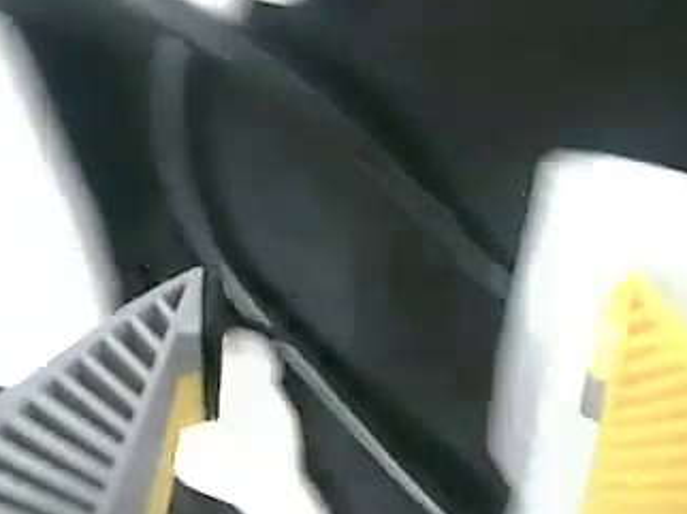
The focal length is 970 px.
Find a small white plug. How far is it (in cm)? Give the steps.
Pixel: (240, 459)
Edge pixels: (195, 490), (301, 448)
Size in pixels = sqrt((301 - 195)^2 + (490 - 448)^2) = 114 px
Actual size ≈ 1.7 cm
Depth = focal length * actual size / size in pixels = 970 * 1.7 / 114 = 14.5 cm
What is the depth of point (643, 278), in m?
0.130
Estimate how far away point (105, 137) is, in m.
0.143
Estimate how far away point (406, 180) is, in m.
0.142
